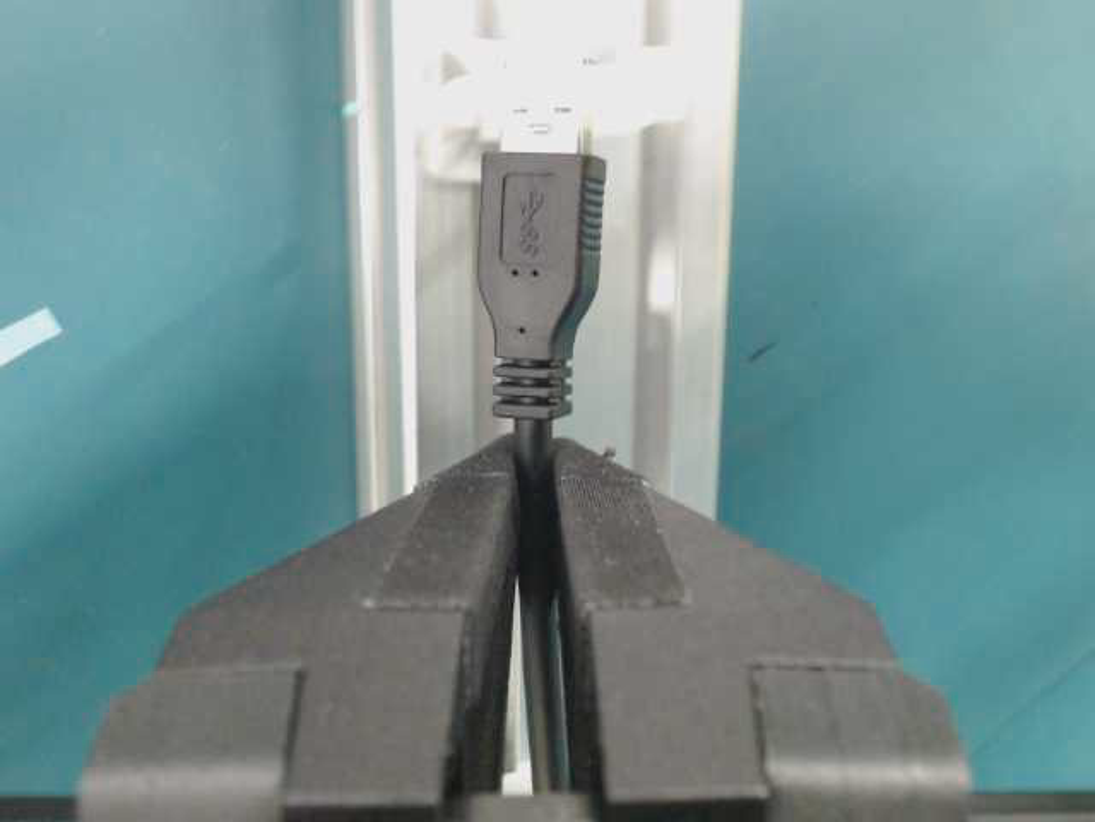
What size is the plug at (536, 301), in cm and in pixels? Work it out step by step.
Real span ~ 3.1 cm
Edges: (530, 419), (544, 154)
Apparent span = sqrt((544 - 530)**2 + (419 - 154)**2) = 265 px
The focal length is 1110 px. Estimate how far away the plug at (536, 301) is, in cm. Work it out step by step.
Distance from the camera = focal length * real span / apparent span = 1110 * 3.1 / 265 = 13.0 cm
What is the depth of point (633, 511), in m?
0.121
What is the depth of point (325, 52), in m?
0.182
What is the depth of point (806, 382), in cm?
24.5
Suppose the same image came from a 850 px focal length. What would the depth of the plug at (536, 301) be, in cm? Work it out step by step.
Distance from the camera = focal length * real span / apparent span = 850 * 3.1 / 265 = 9.9 cm
